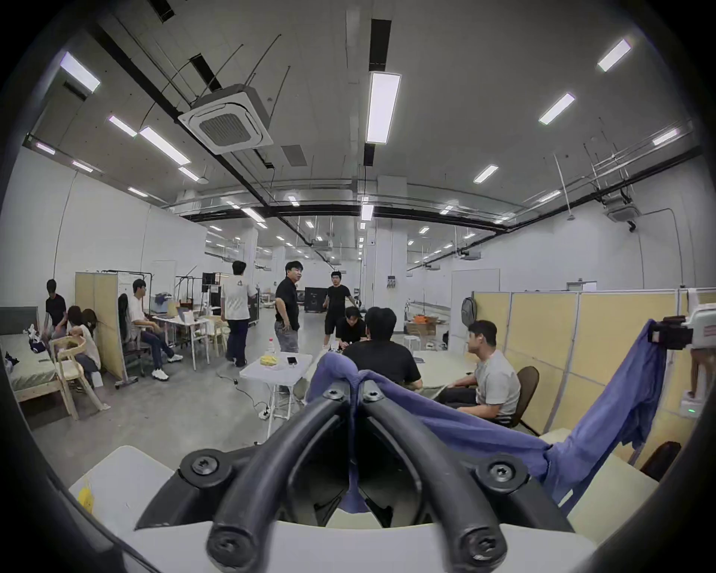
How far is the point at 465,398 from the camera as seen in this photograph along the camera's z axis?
4.291 ft

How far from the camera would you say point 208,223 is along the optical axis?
6.41 meters

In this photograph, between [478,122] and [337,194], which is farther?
[337,194]

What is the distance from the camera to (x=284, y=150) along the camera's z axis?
508.1 cm

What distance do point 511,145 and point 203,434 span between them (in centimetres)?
782.9

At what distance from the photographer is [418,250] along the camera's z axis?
7669mm

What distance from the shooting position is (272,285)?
7300 millimetres

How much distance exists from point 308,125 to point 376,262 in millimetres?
4355

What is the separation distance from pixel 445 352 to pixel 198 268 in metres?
6.41

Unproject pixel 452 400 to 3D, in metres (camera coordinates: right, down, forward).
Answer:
(0.705, 0.844, 1.343)

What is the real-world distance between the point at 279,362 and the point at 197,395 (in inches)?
58.60

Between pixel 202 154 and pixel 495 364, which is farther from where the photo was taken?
pixel 202 154

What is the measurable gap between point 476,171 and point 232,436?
26.717 feet

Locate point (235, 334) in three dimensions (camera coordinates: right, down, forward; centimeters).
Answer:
(-195.5, 73.9, 295.7)

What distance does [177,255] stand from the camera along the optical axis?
4.03 meters

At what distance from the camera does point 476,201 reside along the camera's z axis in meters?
6.86

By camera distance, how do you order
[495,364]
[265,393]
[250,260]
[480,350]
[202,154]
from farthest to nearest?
[250,260]
[202,154]
[265,393]
[480,350]
[495,364]

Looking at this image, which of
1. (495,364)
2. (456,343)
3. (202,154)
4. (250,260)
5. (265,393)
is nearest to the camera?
(495,364)

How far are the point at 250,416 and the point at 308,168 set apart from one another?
6789 millimetres

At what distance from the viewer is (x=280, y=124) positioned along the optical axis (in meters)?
3.99

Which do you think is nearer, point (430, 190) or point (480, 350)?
point (480, 350)

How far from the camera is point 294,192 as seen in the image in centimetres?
603.7

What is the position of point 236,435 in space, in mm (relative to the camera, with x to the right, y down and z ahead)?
(-1089, 1318, 1394)
